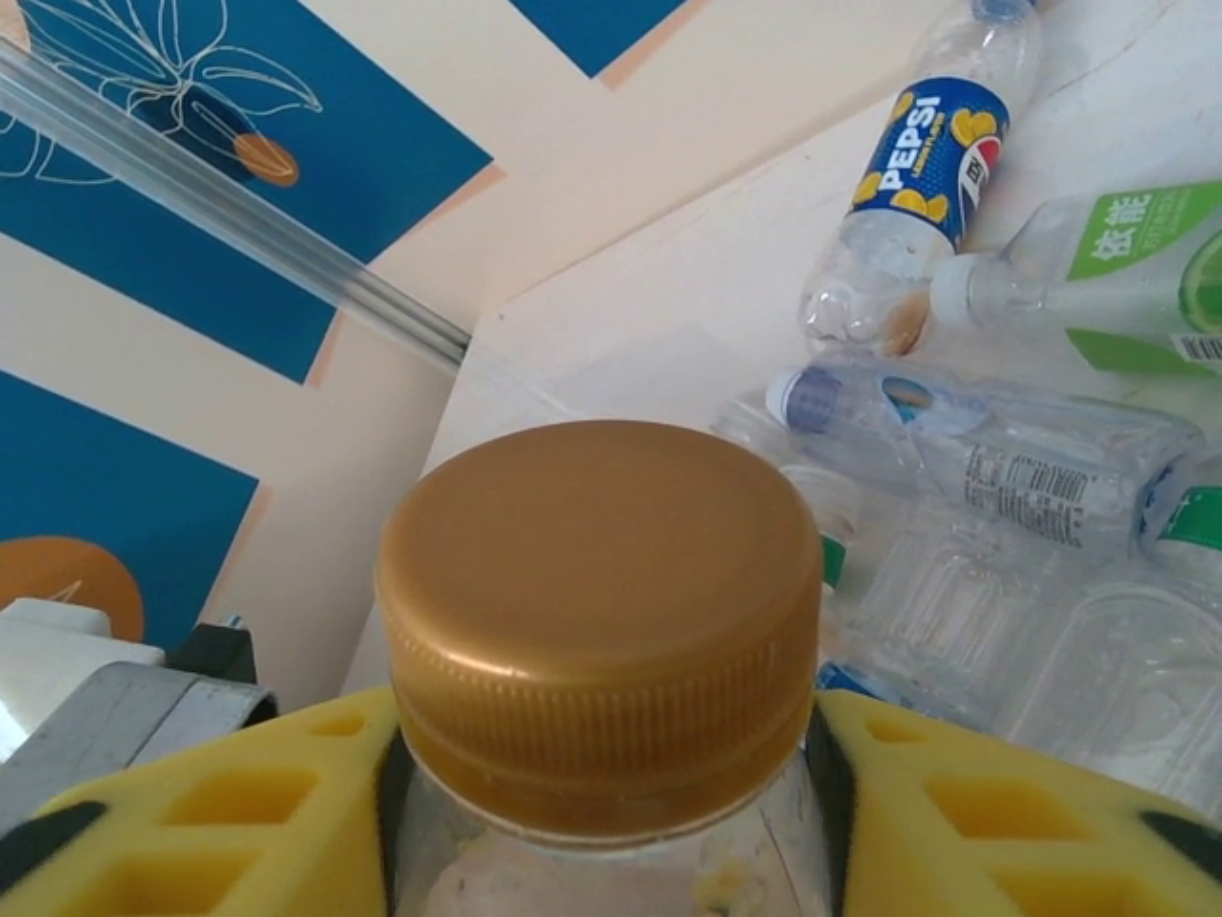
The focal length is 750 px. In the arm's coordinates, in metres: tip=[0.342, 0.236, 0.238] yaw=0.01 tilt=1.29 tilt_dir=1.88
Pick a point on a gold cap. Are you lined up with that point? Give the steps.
Gold cap: pixel (602, 612)
Going straight down, the gripper lands at: (1100, 901)
Offset right in the picture ≈ 0.022 m (as if seen from straight overhead; perspective puts the point's pixel left of the landing spot)
Offset up in the picture ≈ -0.002 m
Picture right, in the arm's axes = (cos(yaw), sin(yaw)) = (cos(0.01), sin(0.01)) = (1.000, 0.010)
Picture up, in the arm's axes = (-sin(yaw), cos(yaw)) = (-0.010, 1.000)
Move = offset right · picture right + offset up · picture up = 0.022 · (1.000, 0.010) + (-0.002) · (-0.010, 1.000) = (0.022, -0.002) m
Goal = tip + move = (0.342, 0.236) + (0.022, -0.002) = (0.364, 0.234) m
Distance to move = √(0.022² + (-0.002)²) = 0.022 m
Lined up (within 0.02 m)? 0.022 ≥ 0.02, so no
